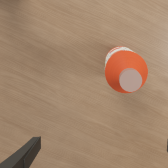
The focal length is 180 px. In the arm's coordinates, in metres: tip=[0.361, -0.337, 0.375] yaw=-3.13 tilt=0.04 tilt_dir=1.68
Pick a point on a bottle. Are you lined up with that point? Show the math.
Bottle: at (127, 75)
Where the gripper would land: (105, 69)
Gap right in the picture ≈ 0.030 m
Gap up in the picture ≈ 0.027 m, after correcting for the viewing angle (in raw pixels, the point is below the landing spot)
Picture right, in the arm's axes = (cos(yaw), sin(yaw)) = (cos(-3.13), sin(-3.13)) = (-1.000, -0.012)
Picture up, in the arm's axes = (-sin(yaw), cos(yaw)) = (0.012, -1.000)
Move = gap right × picture right + gap up × picture up = 0.030 × (-1.000, -0.012) + 0.027 × (0.012, -1.000) = (-0.030, -0.027) m
Goal = tip + move = (0.361, -0.337) + (-0.030, -0.027) = (0.331, -0.364) m
Length of the move = √((-0.030)² + (-0.027)²) = 0.040 m
Lined up (within 0.02 m)? 0.040 ≥ 0.02, so no
